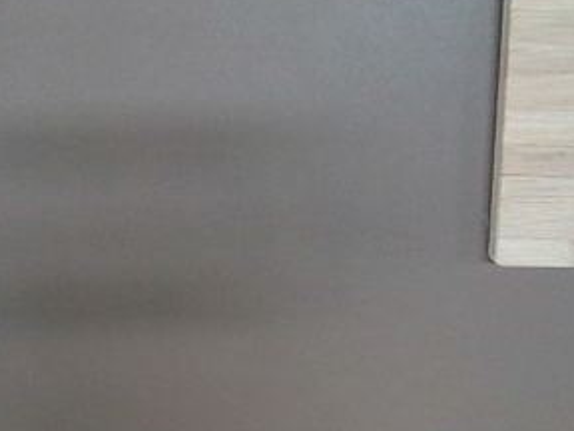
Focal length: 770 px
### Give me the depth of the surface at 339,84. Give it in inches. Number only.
18.1

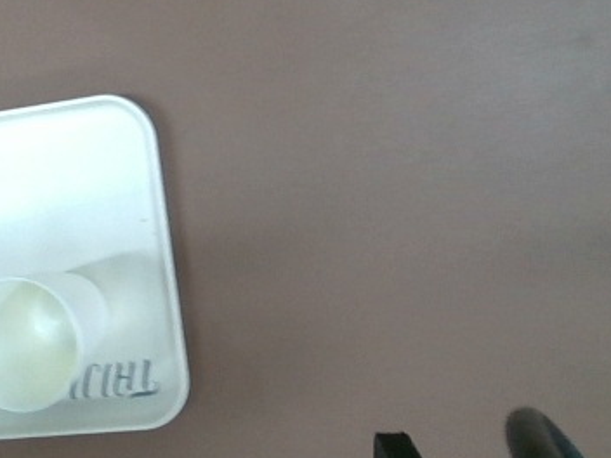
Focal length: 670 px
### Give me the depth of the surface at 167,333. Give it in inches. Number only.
17.3

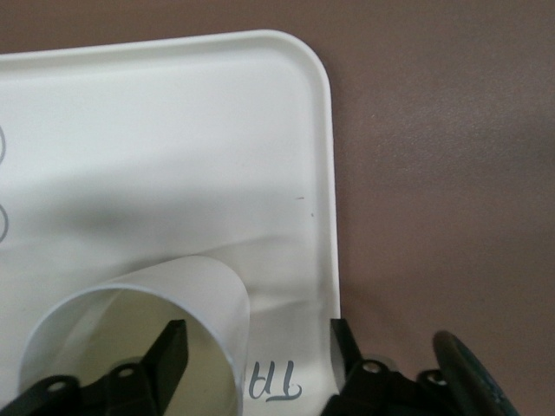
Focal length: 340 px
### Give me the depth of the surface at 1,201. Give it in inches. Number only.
7.6

